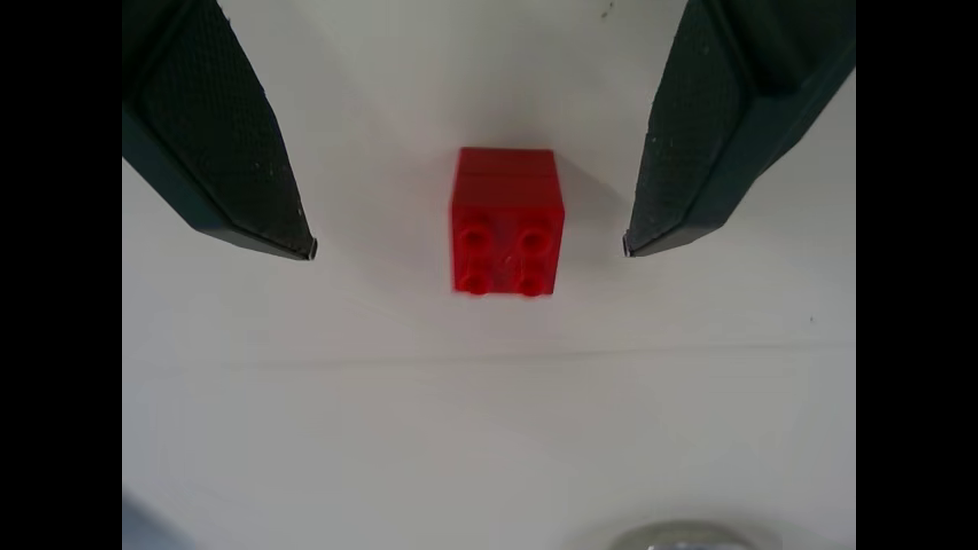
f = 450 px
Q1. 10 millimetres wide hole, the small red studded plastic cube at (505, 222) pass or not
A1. no

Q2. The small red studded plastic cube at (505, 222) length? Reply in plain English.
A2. End to end, the small red studded plastic cube at (505, 222) spans about 48 millimetres.

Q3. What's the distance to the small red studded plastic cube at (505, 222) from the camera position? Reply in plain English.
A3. The depth at the small red studded plastic cube at (505, 222) is 128 millimetres.

